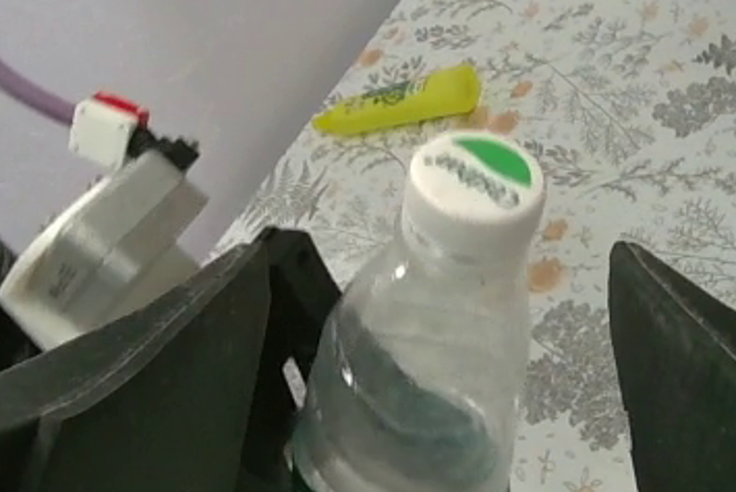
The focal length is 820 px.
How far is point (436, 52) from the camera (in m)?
0.87
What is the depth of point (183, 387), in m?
0.10
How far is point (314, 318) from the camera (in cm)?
29.3
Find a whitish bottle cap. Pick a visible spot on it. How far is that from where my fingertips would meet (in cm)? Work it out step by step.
Where the fingertips would meet: pixel (436, 263), depth ≈ 14.9 cm
Whitish bottle cap: pixel (473, 200), depth ≈ 18.2 cm
Forward = object depth − fingertip depth = 18.2 − 14.9 = 3.3 cm
Right of the fingertips ≈ 0.8 cm
Down from the fingertips ≈ -1.0 cm
Distance = √(forward² + right² + down²) = √(3.3² + 0.8² + (-1.0)²) = 3.5 cm
